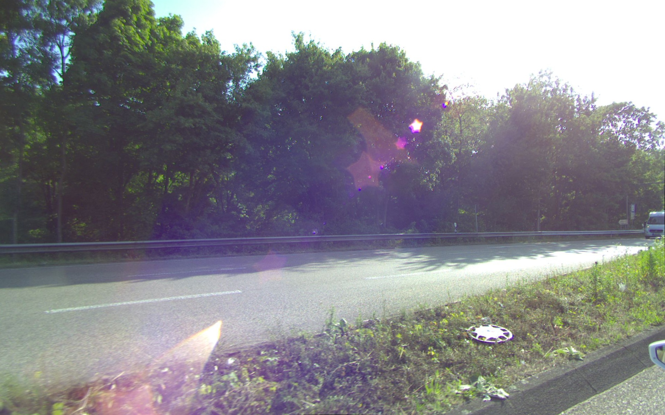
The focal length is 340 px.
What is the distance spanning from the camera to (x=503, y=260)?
1100cm

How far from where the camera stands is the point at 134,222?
17102 mm

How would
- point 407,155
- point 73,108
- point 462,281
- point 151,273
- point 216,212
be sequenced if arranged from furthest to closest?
point 407,155, point 216,212, point 73,108, point 151,273, point 462,281

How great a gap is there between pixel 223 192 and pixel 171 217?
8.05 metres

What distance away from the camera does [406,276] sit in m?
7.97

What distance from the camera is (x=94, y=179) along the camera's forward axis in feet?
66.7

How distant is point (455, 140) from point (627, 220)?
3154 cm

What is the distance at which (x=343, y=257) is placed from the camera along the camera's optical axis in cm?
1219

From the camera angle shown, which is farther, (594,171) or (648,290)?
(594,171)

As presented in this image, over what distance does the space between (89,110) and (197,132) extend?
4.66 meters

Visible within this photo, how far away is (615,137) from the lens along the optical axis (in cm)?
3919

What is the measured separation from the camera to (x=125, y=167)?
18.5 m

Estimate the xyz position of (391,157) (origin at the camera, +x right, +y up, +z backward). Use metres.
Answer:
(3.90, 3.53, -23.66)

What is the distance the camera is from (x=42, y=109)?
64.3 feet

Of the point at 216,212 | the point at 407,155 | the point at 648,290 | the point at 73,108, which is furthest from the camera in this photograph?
the point at 407,155

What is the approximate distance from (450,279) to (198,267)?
688 cm

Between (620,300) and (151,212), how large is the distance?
18.3 m

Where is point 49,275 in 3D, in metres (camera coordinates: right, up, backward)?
(-7.20, -1.58, -8.61)

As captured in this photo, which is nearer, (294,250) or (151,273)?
(151,273)

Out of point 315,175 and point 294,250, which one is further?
point 315,175

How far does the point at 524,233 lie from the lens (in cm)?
2662

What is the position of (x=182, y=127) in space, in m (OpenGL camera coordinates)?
(-6.67, 3.49, -14.88)

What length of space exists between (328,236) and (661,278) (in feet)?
40.7
